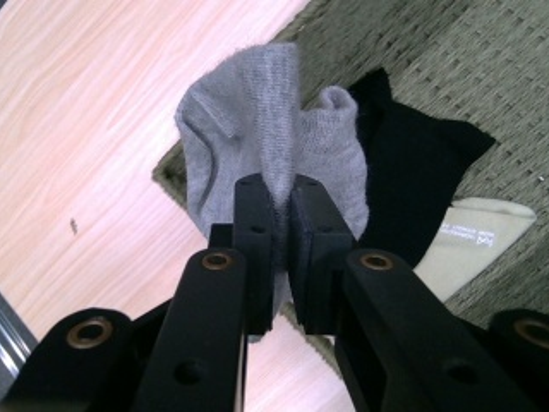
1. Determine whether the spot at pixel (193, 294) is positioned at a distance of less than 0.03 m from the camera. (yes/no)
No
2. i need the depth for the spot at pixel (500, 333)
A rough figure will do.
That's 0.06 m.
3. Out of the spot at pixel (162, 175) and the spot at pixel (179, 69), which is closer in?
The nearer one is the spot at pixel (162, 175).
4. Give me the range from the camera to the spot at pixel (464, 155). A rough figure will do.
Around 0.28 m.
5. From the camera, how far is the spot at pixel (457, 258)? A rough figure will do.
0.29 m.
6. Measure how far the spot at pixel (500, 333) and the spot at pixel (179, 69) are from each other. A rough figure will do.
About 0.33 m.
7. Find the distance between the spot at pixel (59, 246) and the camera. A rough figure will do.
Around 0.35 m.
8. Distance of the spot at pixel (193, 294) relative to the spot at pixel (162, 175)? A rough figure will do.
It comes to 0.16 m.
